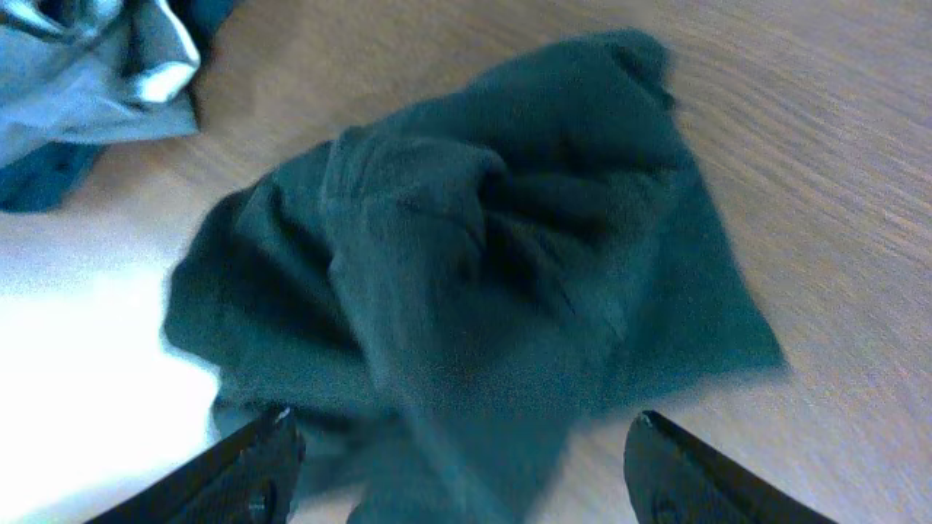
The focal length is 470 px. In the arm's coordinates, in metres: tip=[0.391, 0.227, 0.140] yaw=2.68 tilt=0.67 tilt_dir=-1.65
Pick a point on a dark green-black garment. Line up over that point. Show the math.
Dark green-black garment: pixel (468, 274)
Going straight down, the gripper lands at: (525, 398)
Error right in the picture ≈ -0.016 m
Error up in the picture ≈ 0.043 m
Picture right, in the arm's axes = (cos(yaw), sin(yaw)) = (cos(2.68), sin(2.68)) = (-0.895, 0.445)
Picture up, in the arm's axes = (-sin(yaw), cos(yaw)) = (-0.445, -0.895)
Move = error right · picture right + error up · picture up = -0.016 · (-0.895, 0.445) + 0.043 · (-0.445, -0.895) = (-0.005, -0.046) m
New position = tip + move = (0.391, 0.227) + (-0.005, -0.046) = (0.386, 0.181) m
Length of the move = √((-0.005)² + (-0.046)²) = 0.046 m
Lined up before the move (within 0.02 m)? 0.046 ≥ 0.02, so no
